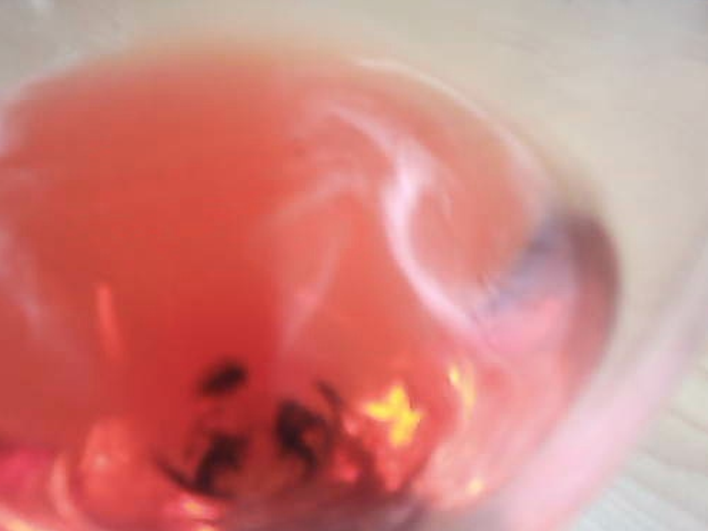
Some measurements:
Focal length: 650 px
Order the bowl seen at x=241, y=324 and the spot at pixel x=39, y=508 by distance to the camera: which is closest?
spot at pixel x=39, y=508
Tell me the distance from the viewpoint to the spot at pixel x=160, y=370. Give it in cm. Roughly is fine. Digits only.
22
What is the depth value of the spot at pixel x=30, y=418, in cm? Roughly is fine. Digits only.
21
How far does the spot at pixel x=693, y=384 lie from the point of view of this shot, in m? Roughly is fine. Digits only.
0.24
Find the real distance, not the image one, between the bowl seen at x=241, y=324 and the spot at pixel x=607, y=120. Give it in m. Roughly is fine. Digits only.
0.27
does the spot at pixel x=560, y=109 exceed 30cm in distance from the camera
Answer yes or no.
Yes
